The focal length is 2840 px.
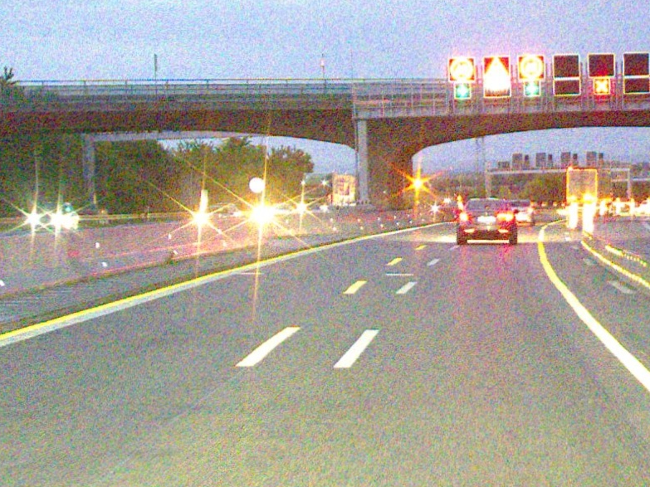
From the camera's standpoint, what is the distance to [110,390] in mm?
21999

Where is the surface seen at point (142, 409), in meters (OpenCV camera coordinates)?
(-1.28, 1.16, 20.08)

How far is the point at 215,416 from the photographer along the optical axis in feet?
63.3

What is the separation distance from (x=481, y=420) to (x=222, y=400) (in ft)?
8.42

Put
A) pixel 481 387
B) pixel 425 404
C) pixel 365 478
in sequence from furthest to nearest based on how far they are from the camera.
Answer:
1. pixel 481 387
2. pixel 425 404
3. pixel 365 478

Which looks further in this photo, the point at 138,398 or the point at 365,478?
the point at 138,398

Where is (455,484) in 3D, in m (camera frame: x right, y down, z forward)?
(0.68, 1.25, 14.89)

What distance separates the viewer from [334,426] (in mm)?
18643

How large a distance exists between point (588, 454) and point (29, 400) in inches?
228

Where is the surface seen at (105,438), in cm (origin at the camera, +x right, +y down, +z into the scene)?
(-135, 120, 1765)

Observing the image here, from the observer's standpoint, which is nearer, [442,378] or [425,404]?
[425,404]

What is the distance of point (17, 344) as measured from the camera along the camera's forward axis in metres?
28.3

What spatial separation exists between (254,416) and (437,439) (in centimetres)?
210

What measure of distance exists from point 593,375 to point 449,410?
4071mm

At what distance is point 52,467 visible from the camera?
16.0m

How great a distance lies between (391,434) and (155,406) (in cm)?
275

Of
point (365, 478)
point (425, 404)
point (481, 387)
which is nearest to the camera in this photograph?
point (365, 478)

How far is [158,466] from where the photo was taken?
1581 cm

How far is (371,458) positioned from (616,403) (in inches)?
168

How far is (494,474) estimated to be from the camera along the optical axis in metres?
15.4

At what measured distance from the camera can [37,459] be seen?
16.3 metres

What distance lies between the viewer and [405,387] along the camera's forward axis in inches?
876
